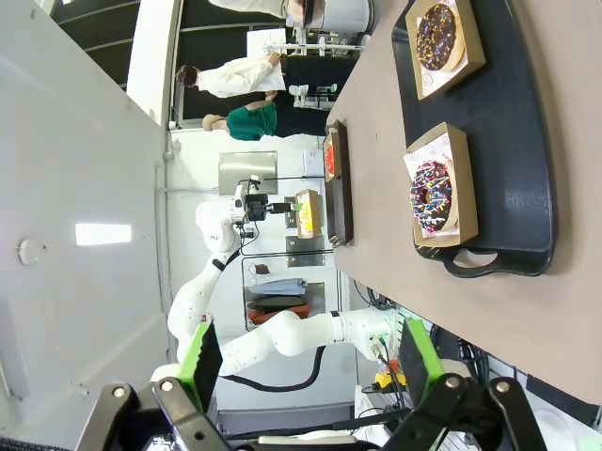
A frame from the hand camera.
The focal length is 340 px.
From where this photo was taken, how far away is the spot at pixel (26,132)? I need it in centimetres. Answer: about 154.7 centimetres
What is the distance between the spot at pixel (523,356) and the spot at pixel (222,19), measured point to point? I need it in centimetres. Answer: about 571.6 centimetres
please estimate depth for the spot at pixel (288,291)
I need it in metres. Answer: about 4.208 metres
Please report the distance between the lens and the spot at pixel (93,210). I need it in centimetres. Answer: about 244.5 centimetres
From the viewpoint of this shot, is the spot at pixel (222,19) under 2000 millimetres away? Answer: no
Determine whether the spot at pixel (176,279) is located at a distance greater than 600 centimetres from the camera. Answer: no
